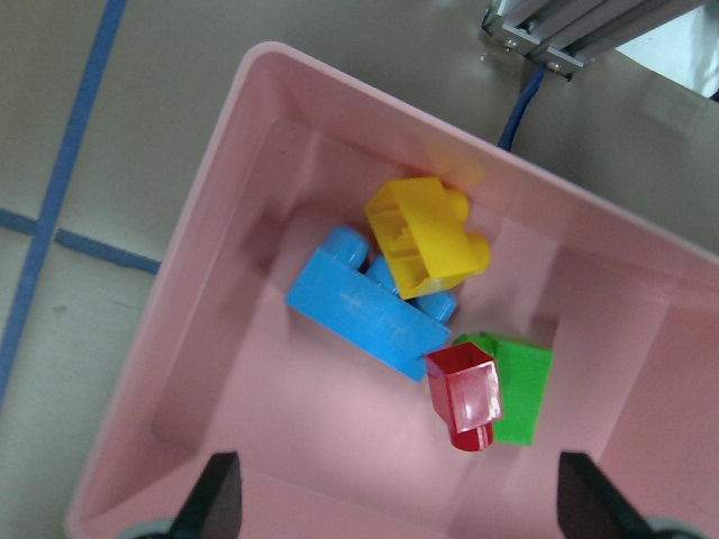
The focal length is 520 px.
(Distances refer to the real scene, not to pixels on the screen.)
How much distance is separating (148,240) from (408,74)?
0.19 meters

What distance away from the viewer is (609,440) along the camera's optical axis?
1.229ft

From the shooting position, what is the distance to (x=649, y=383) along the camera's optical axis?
0.36 metres

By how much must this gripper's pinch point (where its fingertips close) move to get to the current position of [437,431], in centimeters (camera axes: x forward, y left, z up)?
(19.5, -3.9, -5.2)

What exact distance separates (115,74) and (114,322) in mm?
147

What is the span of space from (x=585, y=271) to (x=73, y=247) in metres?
0.33

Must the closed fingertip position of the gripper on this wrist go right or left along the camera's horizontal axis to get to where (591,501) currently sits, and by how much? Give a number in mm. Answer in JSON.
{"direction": "right", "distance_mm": 42}

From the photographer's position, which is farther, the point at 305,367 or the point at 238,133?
the point at 305,367

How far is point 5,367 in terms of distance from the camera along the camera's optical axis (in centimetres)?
31.4

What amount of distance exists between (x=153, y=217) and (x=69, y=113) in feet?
0.24

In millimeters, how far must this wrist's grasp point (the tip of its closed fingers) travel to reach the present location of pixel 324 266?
154

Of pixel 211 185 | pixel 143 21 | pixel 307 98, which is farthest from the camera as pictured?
pixel 143 21

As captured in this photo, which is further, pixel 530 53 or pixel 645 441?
pixel 645 441

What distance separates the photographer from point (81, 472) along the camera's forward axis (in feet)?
1.08

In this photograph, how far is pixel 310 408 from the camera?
341 mm

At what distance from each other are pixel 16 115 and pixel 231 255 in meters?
0.14

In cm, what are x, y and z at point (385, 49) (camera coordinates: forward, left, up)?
(32.0, -1.4, 13.6)

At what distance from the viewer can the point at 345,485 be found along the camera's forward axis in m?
0.35

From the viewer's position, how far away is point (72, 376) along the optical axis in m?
0.32

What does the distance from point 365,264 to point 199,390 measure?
0.13 m

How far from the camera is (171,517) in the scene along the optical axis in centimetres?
27.0

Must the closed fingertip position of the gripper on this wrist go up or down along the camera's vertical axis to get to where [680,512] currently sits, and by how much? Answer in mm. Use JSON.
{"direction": "down", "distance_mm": 87}

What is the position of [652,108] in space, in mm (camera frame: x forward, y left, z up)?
(349, -194, 110)

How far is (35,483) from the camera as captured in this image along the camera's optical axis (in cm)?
32.6

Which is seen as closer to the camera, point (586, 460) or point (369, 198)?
point (586, 460)

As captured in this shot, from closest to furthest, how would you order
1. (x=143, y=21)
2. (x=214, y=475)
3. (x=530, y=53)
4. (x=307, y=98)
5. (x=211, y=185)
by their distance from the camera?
(x=214, y=475), (x=211, y=185), (x=307, y=98), (x=143, y=21), (x=530, y=53)

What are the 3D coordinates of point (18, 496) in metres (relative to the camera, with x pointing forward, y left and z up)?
(0.326, 0.216, -0.142)
